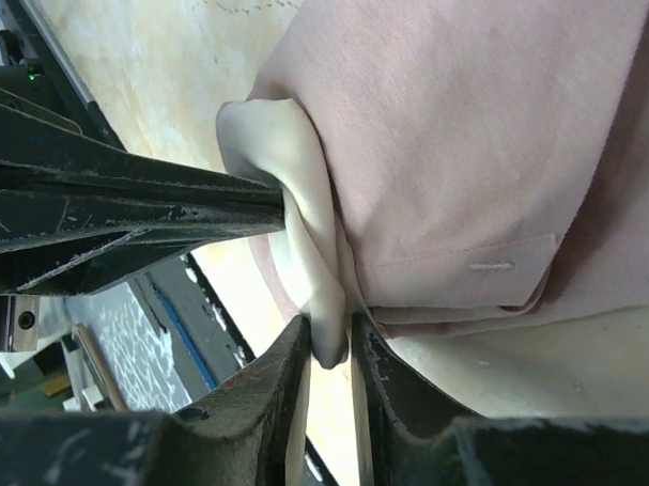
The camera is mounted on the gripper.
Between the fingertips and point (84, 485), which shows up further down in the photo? Point (84, 485).
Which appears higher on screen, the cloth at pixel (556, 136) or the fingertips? The cloth at pixel (556, 136).
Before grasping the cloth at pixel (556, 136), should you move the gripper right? Yep.
